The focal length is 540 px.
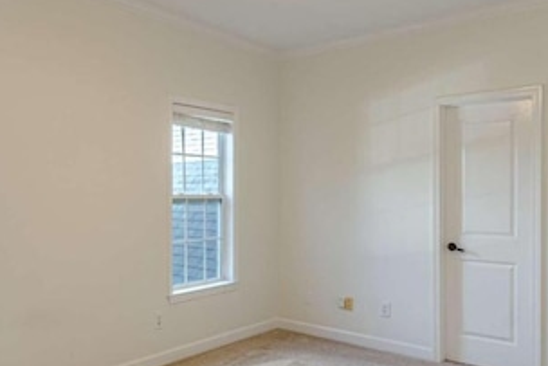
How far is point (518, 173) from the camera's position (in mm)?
4294

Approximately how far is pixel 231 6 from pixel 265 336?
2927mm

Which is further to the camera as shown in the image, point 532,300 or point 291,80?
point 291,80

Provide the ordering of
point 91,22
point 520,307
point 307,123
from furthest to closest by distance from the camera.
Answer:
point 307,123 > point 520,307 > point 91,22

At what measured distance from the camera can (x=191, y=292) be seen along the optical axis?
4.37 meters

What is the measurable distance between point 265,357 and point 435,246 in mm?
1626

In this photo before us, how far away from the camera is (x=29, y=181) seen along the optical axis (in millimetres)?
3124

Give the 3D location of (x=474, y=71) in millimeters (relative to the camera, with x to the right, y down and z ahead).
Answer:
(1478, -837, 4411)

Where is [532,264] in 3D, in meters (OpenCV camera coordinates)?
(1.81, 0.59, 4.18)

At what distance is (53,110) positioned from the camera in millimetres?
3282

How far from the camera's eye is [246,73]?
504 cm

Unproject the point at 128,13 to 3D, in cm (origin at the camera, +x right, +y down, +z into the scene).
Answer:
(-106, -122, 384)

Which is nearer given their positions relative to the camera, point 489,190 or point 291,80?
point 489,190

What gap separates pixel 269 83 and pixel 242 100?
0.48 meters

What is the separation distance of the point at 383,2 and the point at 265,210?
2.12m

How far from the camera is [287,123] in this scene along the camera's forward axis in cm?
540

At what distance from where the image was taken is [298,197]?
17.4 feet

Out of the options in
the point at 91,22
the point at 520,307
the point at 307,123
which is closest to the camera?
the point at 91,22

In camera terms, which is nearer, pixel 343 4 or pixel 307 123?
pixel 343 4

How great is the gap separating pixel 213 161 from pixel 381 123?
148 cm

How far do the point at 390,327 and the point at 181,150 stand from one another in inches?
91.5

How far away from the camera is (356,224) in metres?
4.97

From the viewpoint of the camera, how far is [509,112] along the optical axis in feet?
14.2
